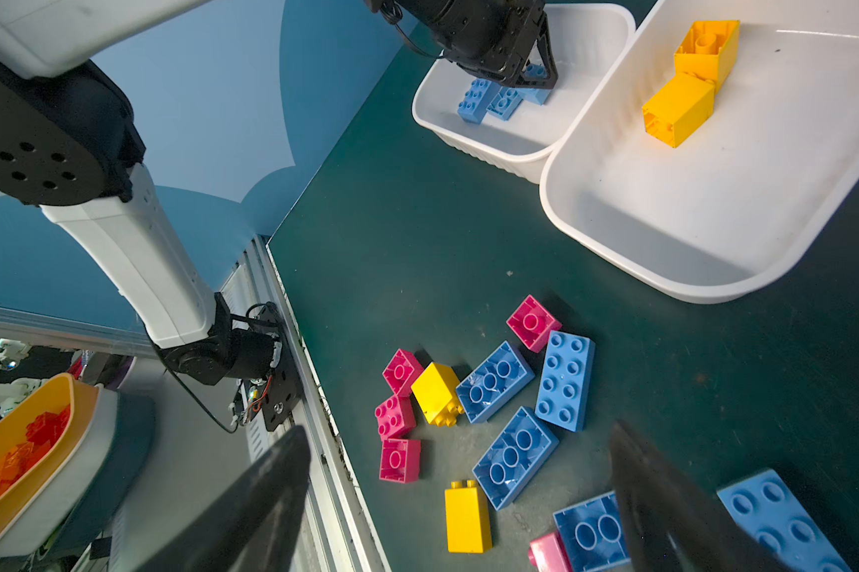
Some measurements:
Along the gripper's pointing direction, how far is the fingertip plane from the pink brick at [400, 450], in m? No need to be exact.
approximately 0.14 m
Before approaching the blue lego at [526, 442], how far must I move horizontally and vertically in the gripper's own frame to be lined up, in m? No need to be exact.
right: 0.06 m and down: 0.15 m
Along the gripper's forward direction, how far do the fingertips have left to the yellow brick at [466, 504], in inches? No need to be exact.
approximately 4 in
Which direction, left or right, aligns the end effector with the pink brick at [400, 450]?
left
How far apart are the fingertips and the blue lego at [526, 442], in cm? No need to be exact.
approximately 19 cm
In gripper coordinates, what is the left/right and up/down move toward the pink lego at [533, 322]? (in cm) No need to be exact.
right: 7 cm and down: 10 cm
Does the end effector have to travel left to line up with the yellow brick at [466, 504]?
no
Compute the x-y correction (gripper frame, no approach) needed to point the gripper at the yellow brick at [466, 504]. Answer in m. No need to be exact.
right: 0.01 m and down: 0.20 m
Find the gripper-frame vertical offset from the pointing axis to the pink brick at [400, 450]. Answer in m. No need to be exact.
down: 0.21 m
